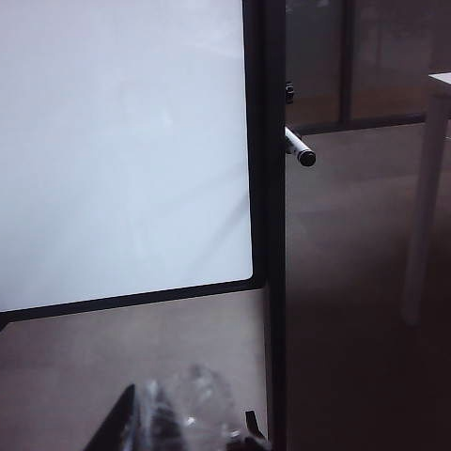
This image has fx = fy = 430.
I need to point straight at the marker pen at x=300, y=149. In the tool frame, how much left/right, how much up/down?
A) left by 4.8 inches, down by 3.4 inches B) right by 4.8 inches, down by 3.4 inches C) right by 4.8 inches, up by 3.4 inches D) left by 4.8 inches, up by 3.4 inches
B) right by 4.8 inches, down by 3.4 inches
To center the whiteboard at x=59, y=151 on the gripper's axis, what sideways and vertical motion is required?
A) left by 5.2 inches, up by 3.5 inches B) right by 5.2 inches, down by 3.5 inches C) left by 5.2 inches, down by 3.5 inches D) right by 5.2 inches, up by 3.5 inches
C) left by 5.2 inches, down by 3.5 inches
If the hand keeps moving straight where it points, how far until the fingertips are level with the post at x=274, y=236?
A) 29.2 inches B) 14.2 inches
B) 14.2 inches
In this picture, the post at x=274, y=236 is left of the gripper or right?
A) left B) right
B) right
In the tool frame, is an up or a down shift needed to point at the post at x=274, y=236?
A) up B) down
B) down
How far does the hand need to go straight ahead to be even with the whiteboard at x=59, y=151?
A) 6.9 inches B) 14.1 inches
B) 14.1 inches
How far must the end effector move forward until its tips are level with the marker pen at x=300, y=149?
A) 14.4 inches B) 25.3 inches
A) 14.4 inches
